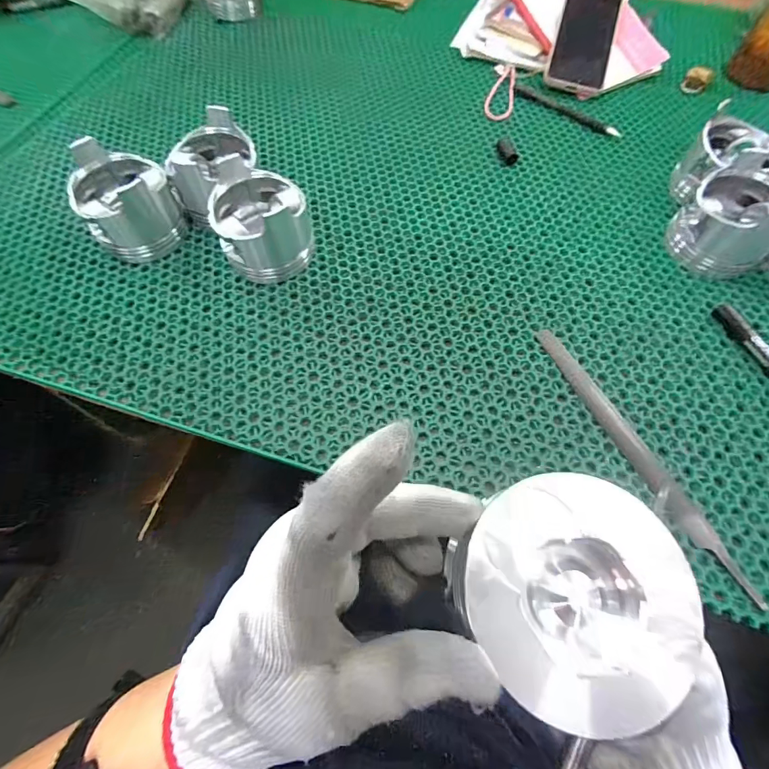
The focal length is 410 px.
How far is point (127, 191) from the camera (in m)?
0.356
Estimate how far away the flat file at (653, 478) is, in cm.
32.2
